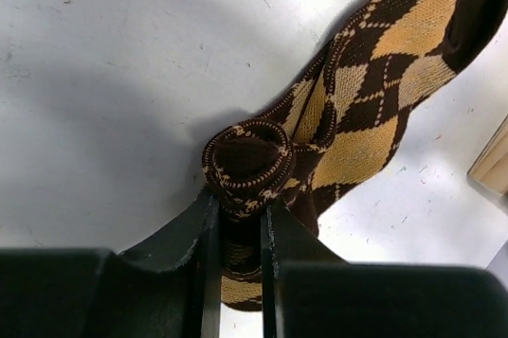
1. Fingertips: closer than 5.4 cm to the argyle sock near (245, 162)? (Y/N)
Y.
